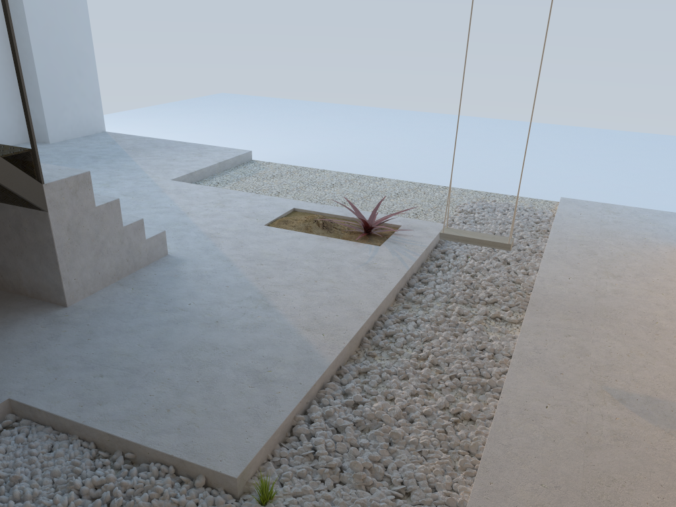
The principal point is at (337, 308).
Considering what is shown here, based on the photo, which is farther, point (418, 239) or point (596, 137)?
point (596, 137)

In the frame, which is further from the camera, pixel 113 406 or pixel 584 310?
pixel 584 310

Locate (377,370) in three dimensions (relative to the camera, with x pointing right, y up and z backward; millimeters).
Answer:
(210, -326, -3064)

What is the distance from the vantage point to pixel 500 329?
11.6 ft

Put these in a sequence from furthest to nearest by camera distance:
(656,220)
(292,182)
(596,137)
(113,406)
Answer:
(596,137)
(292,182)
(656,220)
(113,406)

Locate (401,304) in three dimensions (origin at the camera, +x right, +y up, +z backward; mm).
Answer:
(417, 30, -3854)

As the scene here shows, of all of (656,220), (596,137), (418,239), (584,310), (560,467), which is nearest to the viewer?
(560,467)

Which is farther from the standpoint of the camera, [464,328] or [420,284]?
[420,284]

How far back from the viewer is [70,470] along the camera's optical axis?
7.69 ft

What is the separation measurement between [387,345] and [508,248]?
3.42 feet

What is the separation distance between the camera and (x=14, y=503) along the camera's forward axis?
215cm

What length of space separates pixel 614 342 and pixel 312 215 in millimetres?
2560

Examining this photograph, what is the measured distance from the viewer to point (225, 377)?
9.29ft

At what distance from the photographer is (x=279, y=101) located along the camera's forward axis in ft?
54.2

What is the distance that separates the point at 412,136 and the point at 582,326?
9.64 meters

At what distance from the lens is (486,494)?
2274mm

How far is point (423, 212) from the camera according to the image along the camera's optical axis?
5.63m

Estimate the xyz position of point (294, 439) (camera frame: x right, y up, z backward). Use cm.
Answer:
(-19, -58, -257)

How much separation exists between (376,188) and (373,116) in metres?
9.05

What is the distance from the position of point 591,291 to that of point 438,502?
2382 millimetres

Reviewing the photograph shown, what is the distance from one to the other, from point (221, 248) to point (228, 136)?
8166mm

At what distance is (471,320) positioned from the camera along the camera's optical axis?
3.68m

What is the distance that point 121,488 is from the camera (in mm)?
2245
